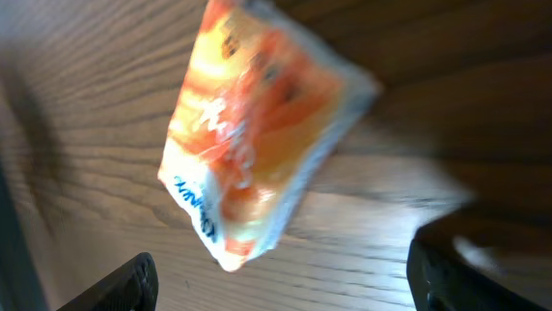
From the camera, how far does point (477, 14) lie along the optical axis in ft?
0.24

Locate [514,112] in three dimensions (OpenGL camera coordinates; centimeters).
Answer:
(5.6, 1.0, -7.4)

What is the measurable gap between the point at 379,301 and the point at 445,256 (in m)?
0.04

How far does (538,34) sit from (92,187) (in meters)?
0.26

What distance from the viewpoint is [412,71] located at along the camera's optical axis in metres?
0.08

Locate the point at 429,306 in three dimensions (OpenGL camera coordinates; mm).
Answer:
(41, -40, -82)

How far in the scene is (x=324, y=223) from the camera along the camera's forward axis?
0.371ft

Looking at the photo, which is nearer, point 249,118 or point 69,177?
point 249,118

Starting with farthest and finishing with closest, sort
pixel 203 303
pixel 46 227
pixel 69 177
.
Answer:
pixel 46 227, pixel 69 177, pixel 203 303

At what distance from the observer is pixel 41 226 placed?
335 mm

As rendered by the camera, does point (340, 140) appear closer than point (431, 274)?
No

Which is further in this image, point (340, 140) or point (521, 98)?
point (340, 140)

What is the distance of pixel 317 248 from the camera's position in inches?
4.63

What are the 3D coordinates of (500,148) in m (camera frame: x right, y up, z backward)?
(0.055, 0.002, -0.077)

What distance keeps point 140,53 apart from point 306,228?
0.382 ft

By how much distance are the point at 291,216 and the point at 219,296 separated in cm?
7.6

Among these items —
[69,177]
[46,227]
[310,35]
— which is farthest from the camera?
[46,227]

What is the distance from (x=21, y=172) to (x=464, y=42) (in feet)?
1.35

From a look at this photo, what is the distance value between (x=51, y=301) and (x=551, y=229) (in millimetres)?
505

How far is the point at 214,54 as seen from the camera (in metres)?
0.09

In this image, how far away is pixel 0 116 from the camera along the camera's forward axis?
0.33 meters

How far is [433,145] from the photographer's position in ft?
0.28

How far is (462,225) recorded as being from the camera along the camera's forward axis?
8.6 cm
